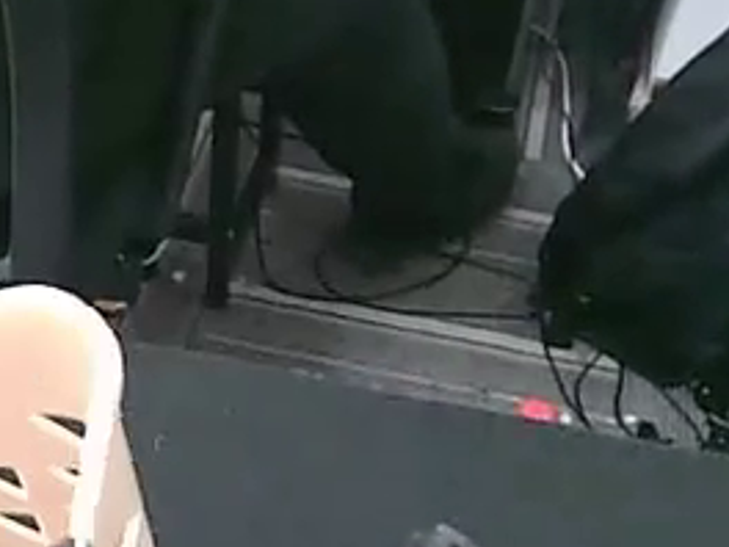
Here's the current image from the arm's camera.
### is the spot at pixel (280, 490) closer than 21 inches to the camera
Yes.

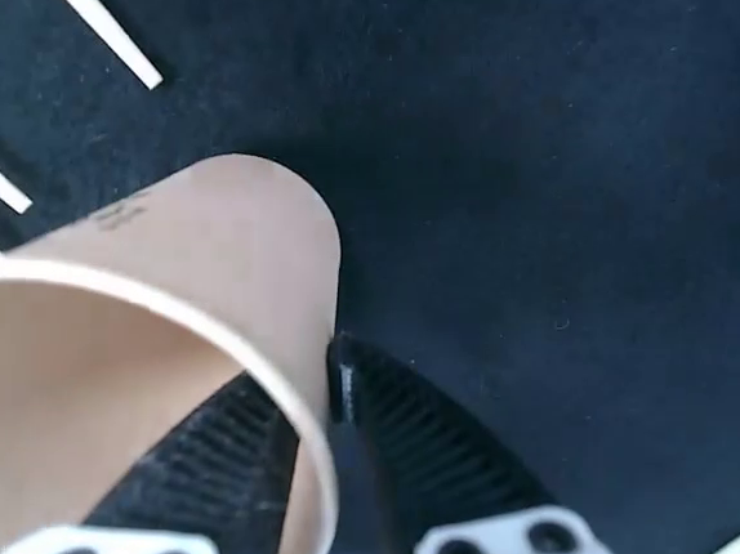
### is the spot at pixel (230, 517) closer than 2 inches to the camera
No.

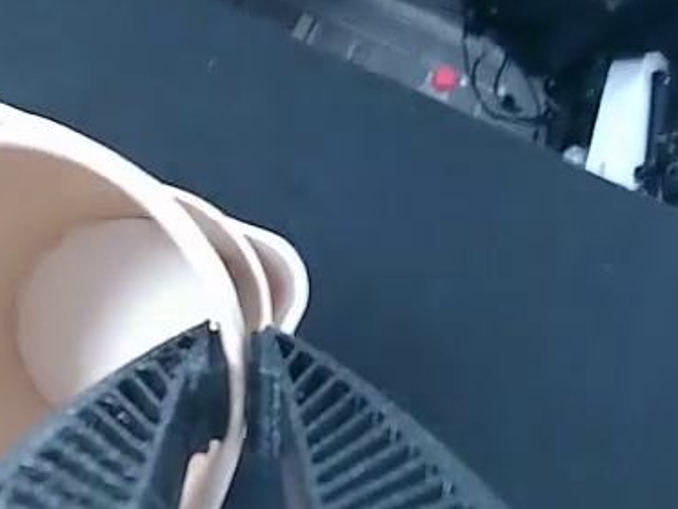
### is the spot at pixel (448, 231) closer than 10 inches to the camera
No.

